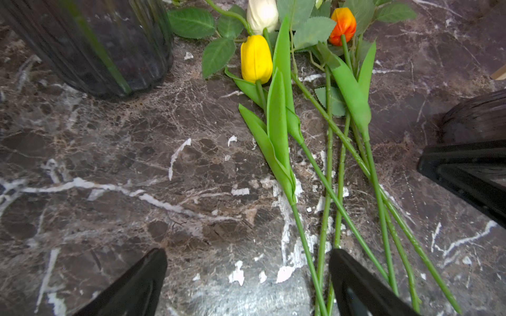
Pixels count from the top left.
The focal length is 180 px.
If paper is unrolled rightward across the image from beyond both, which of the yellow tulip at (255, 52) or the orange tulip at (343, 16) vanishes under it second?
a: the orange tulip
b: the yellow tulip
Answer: a: the orange tulip
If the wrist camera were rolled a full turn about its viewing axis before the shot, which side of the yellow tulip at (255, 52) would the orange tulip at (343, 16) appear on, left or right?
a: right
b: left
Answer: a: right
